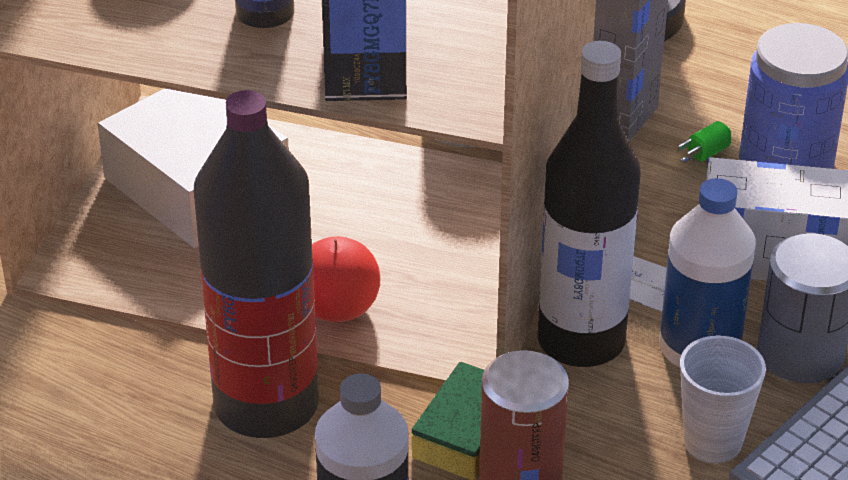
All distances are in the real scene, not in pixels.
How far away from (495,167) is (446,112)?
1.210 feet

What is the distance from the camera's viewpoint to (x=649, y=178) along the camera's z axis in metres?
1.967

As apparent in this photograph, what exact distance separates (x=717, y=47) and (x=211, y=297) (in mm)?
715

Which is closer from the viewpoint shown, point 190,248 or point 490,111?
point 490,111

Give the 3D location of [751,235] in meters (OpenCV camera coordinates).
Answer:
(0.267, -0.004, 1.714)

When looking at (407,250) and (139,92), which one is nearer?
(407,250)

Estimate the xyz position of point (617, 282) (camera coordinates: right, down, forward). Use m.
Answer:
(0.159, 0.035, 1.724)

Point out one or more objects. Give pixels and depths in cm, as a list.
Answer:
- jar [795,97]: 187.6 cm

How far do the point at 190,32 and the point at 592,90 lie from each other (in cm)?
32.8

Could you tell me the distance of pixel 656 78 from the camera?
201.4 centimetres

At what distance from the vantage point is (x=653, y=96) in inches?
79.71

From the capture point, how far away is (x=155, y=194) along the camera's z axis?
1.889m

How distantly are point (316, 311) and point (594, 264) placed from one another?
246 millimetres

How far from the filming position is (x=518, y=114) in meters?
1.574

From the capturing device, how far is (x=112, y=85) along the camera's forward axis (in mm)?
1974

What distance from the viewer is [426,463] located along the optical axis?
1694 millimetres

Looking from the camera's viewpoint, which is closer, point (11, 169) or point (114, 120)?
point (11, 169)

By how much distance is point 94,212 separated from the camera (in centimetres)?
191.8
